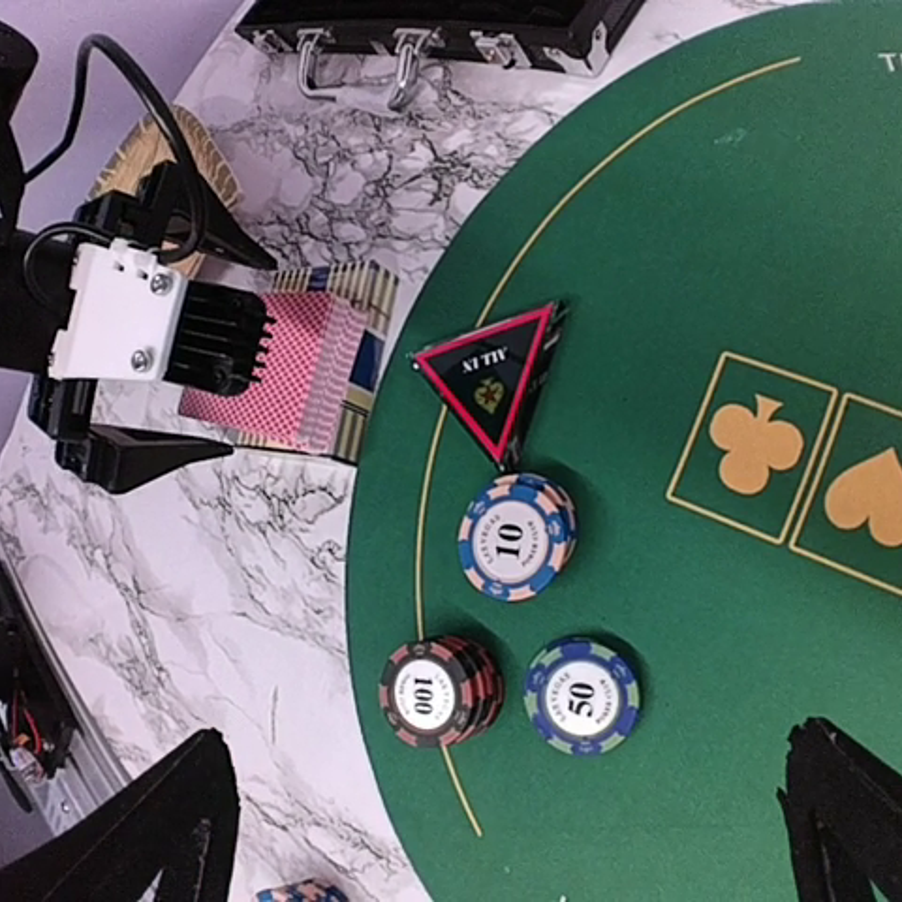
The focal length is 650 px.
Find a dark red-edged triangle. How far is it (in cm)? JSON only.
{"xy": [487, 374], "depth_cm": 24.4}
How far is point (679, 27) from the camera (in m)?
0.257
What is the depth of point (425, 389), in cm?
26.8
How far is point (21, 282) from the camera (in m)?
0.188
